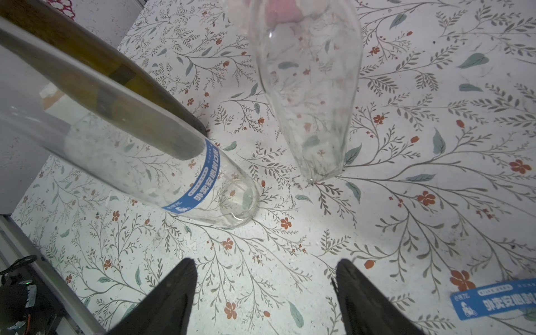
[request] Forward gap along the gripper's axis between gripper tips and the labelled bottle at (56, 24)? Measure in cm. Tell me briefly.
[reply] 14.2cm.
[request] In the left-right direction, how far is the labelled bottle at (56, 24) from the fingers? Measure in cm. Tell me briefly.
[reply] It comes to 19.3cm left.
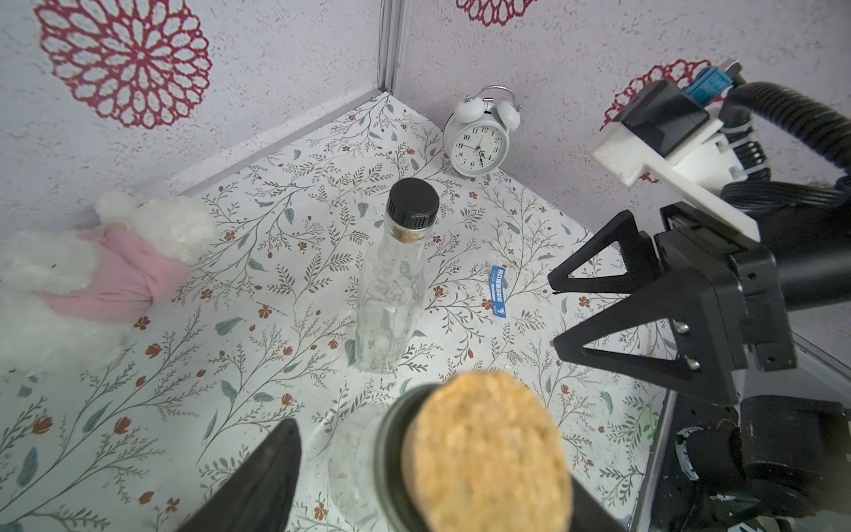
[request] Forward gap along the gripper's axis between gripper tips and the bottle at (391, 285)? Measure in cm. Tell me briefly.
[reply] 12.3cm.
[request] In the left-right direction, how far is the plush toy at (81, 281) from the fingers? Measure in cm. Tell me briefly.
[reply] It comes to 27.4cm left.
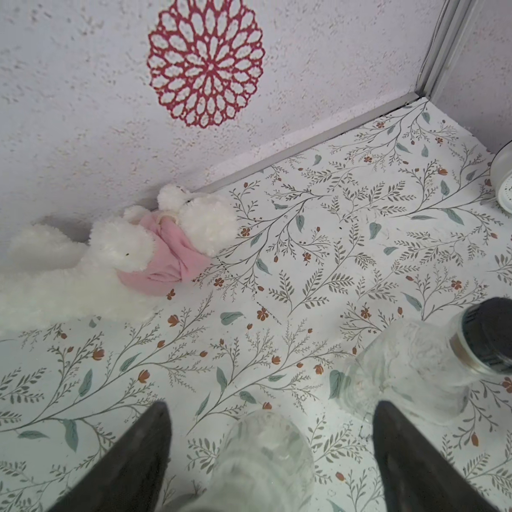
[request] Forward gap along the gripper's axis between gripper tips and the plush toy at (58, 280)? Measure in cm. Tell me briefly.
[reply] 20.8cm.
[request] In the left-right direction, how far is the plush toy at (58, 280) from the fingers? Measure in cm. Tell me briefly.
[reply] It comes to 24.1cm left.
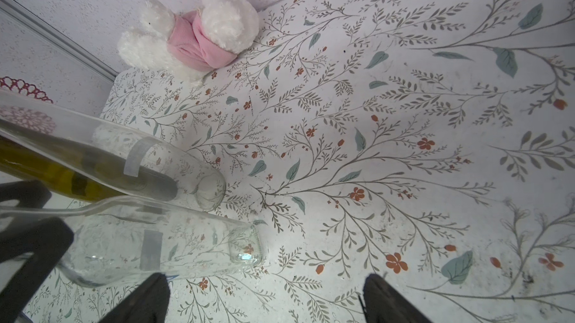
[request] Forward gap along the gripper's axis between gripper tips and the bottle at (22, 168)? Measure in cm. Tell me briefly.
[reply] 16.4cm.
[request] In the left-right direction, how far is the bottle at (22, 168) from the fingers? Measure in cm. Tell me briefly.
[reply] It comes to 29.6cm left.
